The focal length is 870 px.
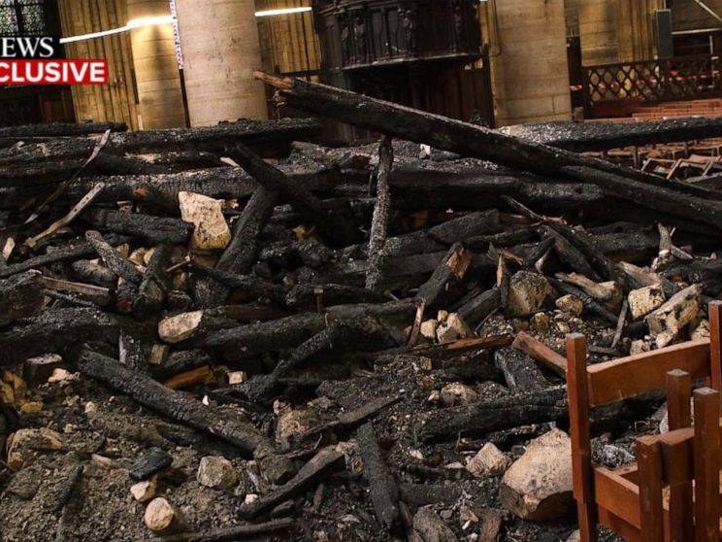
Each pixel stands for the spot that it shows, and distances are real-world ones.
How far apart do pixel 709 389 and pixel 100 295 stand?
4.36 m

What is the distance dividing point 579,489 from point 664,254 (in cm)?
459

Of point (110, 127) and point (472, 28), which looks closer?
point (110, 127)

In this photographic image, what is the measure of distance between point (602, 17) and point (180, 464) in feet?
67.9

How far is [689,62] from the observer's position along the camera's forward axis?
19.0 meters

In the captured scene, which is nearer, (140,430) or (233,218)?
(140,430)

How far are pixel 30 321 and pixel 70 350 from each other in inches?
12.5

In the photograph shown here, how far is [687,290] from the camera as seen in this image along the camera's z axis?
6.00 meters

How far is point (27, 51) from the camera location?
76.8ft

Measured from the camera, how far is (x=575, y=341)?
9.23 feet

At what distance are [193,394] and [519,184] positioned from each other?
3681 mm

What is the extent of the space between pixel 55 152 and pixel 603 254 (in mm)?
4854

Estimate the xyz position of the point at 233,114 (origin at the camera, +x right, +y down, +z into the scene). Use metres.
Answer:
(-1.87, -2.29, 12.74)

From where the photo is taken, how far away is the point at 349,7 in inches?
472

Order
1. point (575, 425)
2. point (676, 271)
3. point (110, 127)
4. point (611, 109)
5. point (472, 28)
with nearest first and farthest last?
point (575, 425)
point (676, 271)
point (110, 127)
point (472, 28)
point (611, 109)

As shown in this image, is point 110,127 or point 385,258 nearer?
point 385,258

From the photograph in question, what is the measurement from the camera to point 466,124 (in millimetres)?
7429

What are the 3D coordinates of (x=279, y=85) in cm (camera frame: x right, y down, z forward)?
(-63, -143, 674)

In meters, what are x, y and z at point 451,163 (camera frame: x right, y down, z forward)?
(0.87, -1.03, 8.37)

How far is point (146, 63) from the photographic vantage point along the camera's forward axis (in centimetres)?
1735

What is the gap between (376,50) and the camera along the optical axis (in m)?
12.0

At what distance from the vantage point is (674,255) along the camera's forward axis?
23.0 feet

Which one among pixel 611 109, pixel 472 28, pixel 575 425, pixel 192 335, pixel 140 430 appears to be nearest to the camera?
pixel 575 425
